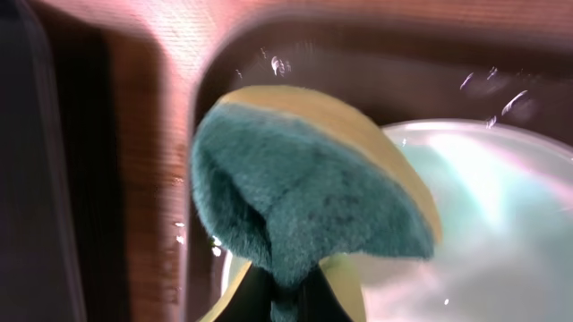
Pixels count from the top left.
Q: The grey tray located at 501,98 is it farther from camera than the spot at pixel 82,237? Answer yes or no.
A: No.
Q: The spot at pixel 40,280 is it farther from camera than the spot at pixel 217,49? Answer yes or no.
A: Yes.
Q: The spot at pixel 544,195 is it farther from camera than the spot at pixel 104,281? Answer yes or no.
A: No.
